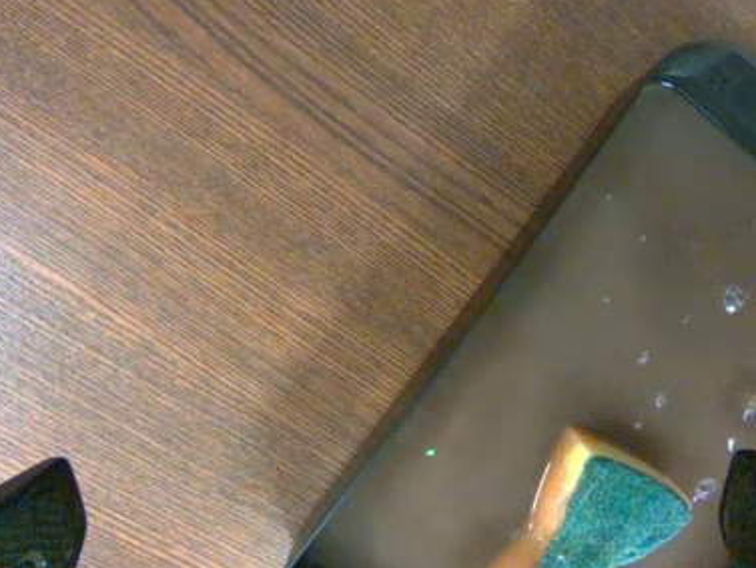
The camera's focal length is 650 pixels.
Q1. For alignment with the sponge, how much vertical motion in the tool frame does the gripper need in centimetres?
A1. down 12.6 cm

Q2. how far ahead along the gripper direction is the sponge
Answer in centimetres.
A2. 11.4 cm

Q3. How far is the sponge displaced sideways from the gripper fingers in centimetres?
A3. right 8.1 cm

